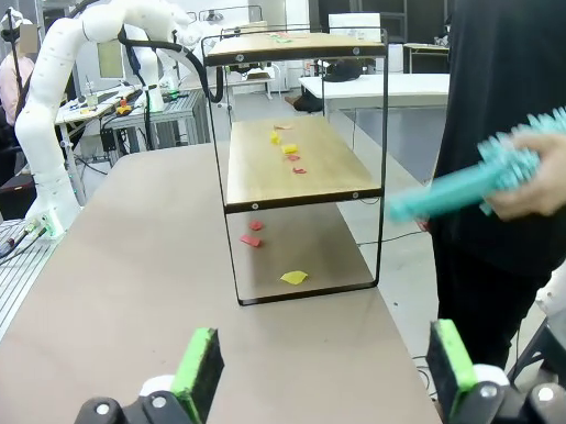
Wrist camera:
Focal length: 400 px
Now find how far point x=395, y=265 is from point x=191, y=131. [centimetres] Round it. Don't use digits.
One hundred forty-one centimetres
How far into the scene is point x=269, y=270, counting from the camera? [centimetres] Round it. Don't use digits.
Sixty-two centimetres
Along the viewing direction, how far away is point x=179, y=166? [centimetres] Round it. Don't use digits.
One hundred twelve centimetres
